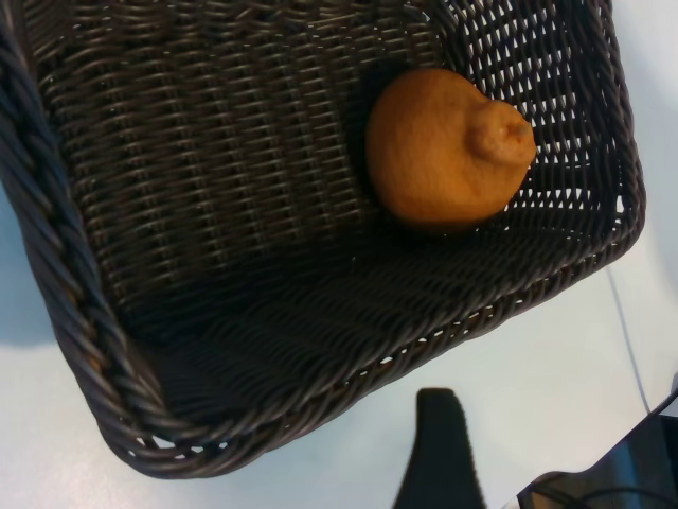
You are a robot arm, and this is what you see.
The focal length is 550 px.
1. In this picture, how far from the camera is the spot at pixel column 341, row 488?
29.3 cm
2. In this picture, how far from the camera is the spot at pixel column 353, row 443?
29.6 cm
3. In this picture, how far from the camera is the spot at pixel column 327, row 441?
28.8 cm
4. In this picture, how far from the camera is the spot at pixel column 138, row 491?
23.3 cm
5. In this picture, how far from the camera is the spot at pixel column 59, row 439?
21.7 cm
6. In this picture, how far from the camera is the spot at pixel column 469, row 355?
34.7 cm
